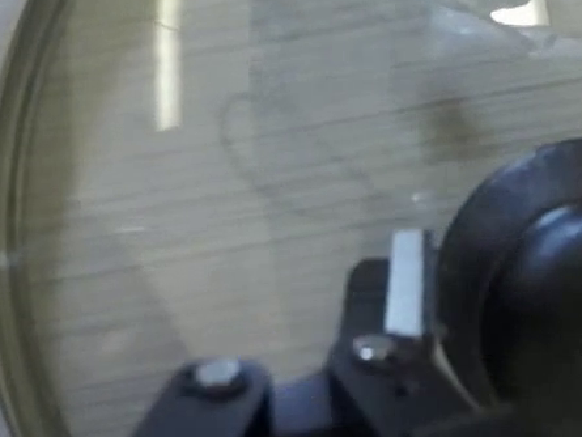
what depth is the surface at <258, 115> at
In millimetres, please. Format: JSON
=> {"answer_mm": 226}
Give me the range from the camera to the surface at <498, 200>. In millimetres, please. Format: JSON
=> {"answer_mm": 173}
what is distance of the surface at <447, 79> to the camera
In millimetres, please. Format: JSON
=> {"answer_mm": 218}
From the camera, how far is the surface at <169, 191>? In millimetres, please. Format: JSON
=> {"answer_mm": 233}
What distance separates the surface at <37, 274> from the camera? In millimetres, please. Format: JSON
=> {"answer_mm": 241}
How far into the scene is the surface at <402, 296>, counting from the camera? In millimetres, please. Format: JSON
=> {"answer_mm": 140}
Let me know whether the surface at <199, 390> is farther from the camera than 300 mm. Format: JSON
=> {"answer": false}
